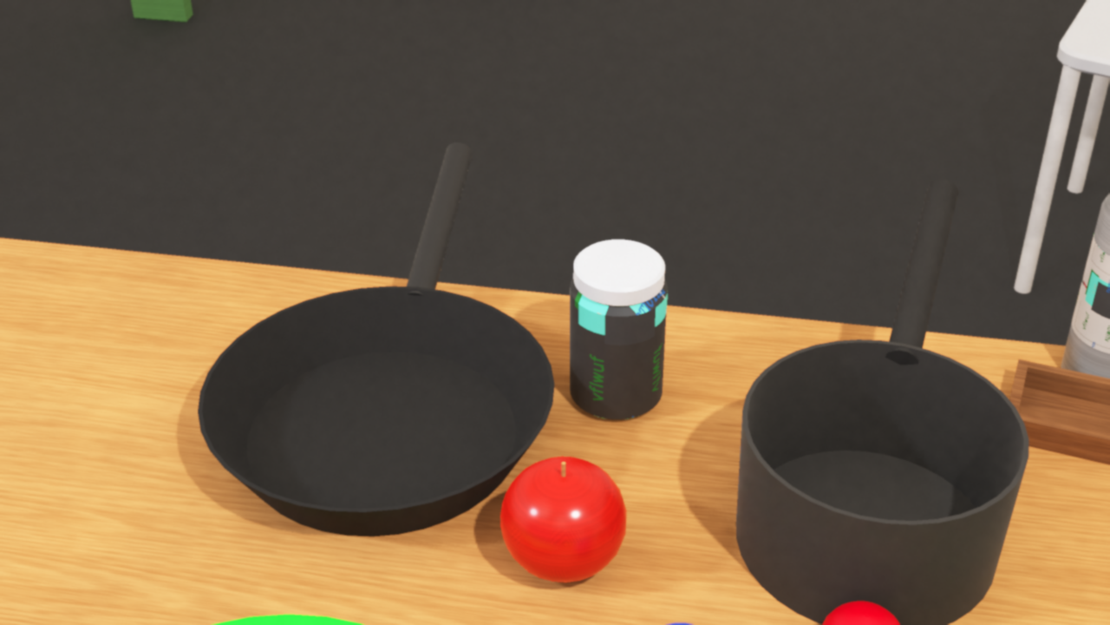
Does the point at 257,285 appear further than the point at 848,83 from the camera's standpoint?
No

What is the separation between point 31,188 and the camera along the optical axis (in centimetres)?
284.9

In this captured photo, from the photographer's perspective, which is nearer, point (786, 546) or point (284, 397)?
point (786, 546)

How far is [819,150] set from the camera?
9.691 ft

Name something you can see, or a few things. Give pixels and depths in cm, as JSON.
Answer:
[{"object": "pot", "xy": [881, 463], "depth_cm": 99.1}, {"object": "pan", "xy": [381, 397], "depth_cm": 105.0}]

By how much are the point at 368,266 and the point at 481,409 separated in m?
1.622

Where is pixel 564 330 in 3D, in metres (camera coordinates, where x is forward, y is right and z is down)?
(1.120, 0.007, 0.014)

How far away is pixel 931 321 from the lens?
8.160 feet

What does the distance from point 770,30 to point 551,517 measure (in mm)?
2696

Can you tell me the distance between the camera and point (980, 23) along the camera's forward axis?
135.00 inches

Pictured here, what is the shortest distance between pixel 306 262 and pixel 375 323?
158.4cm

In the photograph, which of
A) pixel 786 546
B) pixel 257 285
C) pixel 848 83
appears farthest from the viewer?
pixel 848 83

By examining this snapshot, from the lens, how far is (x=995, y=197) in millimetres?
2807

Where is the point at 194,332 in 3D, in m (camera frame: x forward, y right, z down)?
(1.119, -0.275, 0.016)

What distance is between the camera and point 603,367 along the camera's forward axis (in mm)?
1001

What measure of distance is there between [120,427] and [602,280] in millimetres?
357

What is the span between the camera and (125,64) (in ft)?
10.746

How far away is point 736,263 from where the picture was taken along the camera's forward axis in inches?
103.56
